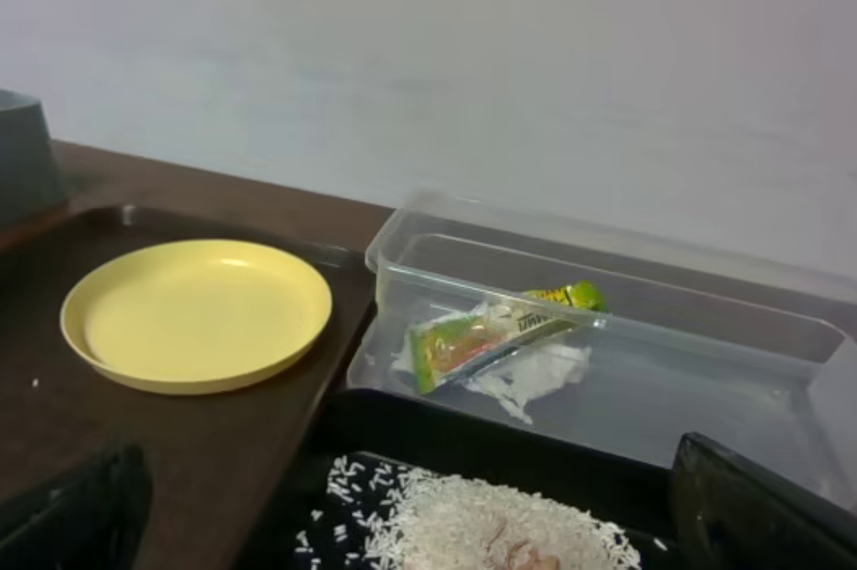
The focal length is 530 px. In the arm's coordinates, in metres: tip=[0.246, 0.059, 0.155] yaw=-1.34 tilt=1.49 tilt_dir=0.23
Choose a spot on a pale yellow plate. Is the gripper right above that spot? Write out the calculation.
Pale yellow plate: at (196, 316)
Going straight down, the gripper lands: below the image
Offset right in the image ≈ -0.142 m
Offset up in the image ≈ 0.269 m
Image right, in the arm's axes = (cos(yaw), sin(yaw)) = (cos(-1.34), sin(-1.34)) = (0.229, -0.973)
Image up, in the arm's axes = (-sin(yaw), cos(yaw)) = (0.973, 0.229)
Move = offset right × image right + offset up × image up = -0.142 × (0.229, -0.973) + 0.269 × (0.973, 0.229) = (0.229, 0.200) m
Goal = tip + move = (0.246, 0.059) + (0.229, 0.200) = (0.475, 0.259) m
Length of the move = √(0.229² + 0.200²) = 0.304 m
Lined up (within 0.02 m)? 0.304 ≥ 0.02, so no
